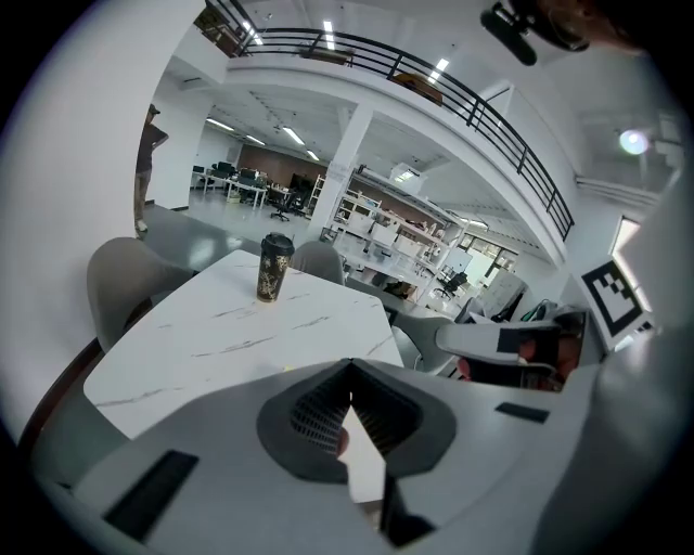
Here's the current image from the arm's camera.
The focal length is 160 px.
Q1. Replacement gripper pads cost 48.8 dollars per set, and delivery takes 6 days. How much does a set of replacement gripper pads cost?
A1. A set of replacement gripper pads costs 48.8 dollars.

Q2. What's the z-distance of point column 383, row 149 from the camera, in metres? No need to be exact. Just the number.
A2. 3.0

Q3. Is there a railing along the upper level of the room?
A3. Yes, a dark railing runs along the upper level.

Q4. Determine whether the dark lidded cup at pixel column 275, row 266 is positioned at a distance of less than 0.2 m from the camera.
A4. No.

Q5. What's the range from the camera to point column 274, row 172, in metres? No need to be exact. Just the number.
A5. 4.8

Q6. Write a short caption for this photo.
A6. A gripper reaches toward a white marble-patterned table in a bright, open workspace with a balcony above.

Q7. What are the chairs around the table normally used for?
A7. Sitting on

Q8. Find the real distance, not the image one, between point column 362, row 351 and the dark lidded cup at pixel column 275, row 266. Give it in metres. No need to be exact. Just the number.
A8. 0.3

